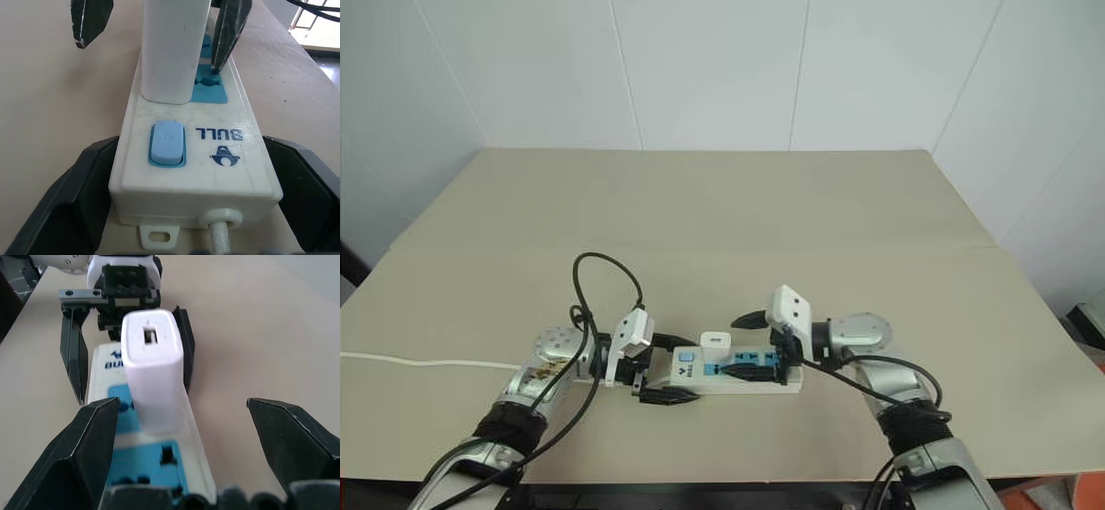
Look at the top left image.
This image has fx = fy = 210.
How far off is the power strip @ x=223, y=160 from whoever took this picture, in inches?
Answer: 2.9in
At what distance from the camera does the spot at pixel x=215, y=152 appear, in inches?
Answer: 3.0in
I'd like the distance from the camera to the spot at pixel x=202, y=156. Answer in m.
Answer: 0.075m
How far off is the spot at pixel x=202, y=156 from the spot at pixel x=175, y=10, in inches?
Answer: 2.0in
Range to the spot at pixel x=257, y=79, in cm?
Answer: 16.5cm
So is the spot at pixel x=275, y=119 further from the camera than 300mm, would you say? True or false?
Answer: False
